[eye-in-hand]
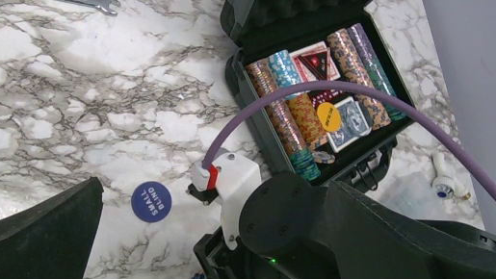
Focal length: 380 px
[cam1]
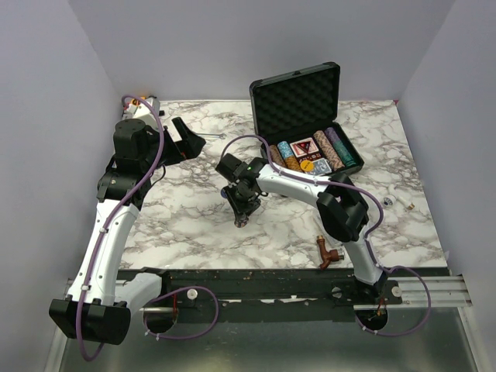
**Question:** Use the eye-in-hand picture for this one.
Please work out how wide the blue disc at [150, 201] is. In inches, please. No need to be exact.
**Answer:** 2

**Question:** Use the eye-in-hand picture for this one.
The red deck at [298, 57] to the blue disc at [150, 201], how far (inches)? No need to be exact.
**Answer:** 12

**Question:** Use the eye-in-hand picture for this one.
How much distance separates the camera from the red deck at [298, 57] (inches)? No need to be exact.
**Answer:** 23

